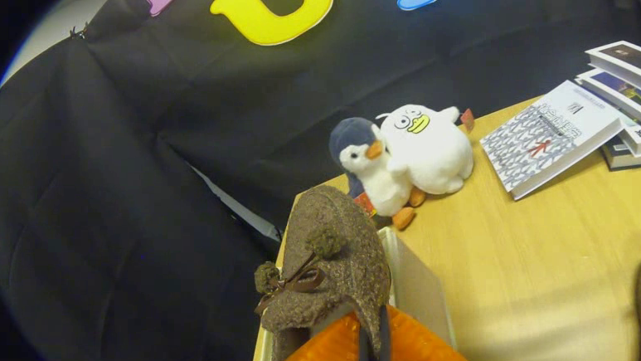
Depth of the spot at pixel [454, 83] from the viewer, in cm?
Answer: Looks like 63.9 centimetres.
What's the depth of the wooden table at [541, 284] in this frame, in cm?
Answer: Close to 25.0 centimetres.
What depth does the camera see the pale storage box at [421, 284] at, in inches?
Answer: Around 11.6 inches.
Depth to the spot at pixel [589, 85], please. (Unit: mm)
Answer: The camera is 283 millimetres from the spot at pixel [589, 85].
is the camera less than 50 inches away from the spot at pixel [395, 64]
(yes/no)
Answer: Yes.
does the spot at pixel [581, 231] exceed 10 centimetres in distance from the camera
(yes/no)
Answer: Yes.
